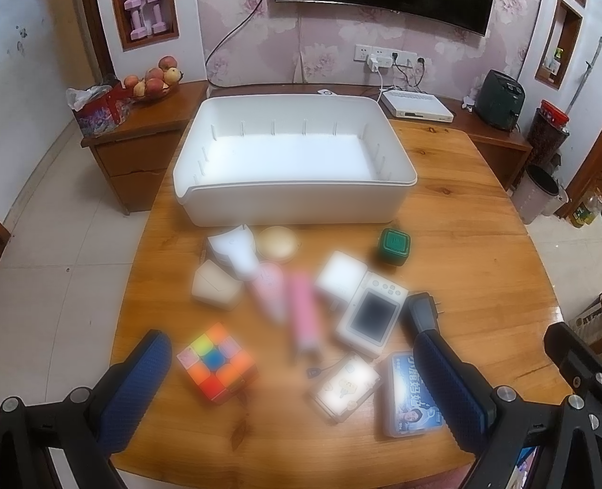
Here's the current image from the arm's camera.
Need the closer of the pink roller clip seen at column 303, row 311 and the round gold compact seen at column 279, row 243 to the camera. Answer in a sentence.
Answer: Between the round gold compact seen at column 279, row 243 and the pink roller clip seen at column 303, row 311, the nearer to the camera turns out to be the pink roller clip.
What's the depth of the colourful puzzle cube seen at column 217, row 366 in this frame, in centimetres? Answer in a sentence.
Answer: From the viewpoint of this photo, the colourful puzzle cube seen at column 217, row 366 is 23.1 cm away.
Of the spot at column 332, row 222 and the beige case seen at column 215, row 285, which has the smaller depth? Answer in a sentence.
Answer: In the depth comparison of the spot at column 332, row 222 and the beige case seen at column 215, row 285, the closer one is the beige case seen at column 215, row 285.
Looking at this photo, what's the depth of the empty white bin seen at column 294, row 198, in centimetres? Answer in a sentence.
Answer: Seen from the camera, the empty white bin seen at column 294, row 198 lies at a depth of 34.3 cm.
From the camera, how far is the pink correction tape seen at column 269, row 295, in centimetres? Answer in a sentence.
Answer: The estimated depth of the pink correction tape seen at column 269, row 295 from the camera is 31.4 cm.
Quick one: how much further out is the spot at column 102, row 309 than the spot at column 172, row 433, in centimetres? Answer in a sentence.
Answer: The camera's distance to the spot at column 102, row 309 is greater than its distance to the spot at column 172, row 433 by 72.2 cm.
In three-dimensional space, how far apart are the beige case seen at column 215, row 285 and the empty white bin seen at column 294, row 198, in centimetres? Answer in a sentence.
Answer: In the real scene, the beige case seen at column 215, row 285 and the empty white bin seen at column 294, row 198 are separated by 13.7 cm, point to point.
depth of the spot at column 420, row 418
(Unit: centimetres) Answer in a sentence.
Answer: The distance between the lens and the spot at column 420, row 418 is 22.4 cm.
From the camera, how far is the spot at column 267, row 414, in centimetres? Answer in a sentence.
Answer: The distance between the camera and the spot at column 267, row 414 comes out to 25.2 cm.
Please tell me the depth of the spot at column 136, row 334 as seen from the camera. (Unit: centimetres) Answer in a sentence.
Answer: As far as I can tell, the spot at column 136, row 334 is 28.9 cm from the camera.
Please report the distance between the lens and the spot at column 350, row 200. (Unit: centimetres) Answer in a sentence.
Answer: The depth of the spot at column 350, row 200 is 35.2 cm.
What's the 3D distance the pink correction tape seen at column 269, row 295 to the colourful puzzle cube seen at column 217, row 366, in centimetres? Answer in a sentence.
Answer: The straight-line distance between the pink correction tape seen at column 269, row 295 and the colourful puzzle cube seen at column 217, row 366 is 10.4 cm.
